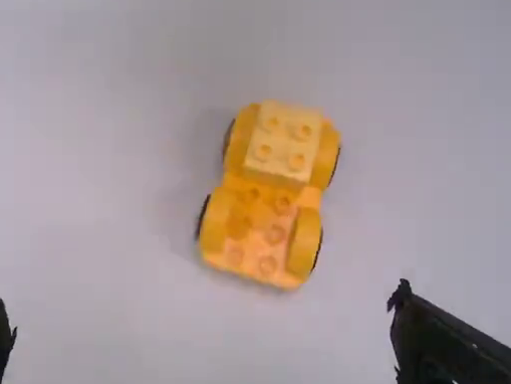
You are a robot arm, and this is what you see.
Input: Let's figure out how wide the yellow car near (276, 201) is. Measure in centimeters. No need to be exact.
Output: 5cm
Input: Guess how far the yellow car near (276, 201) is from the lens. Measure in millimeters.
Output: 196mm
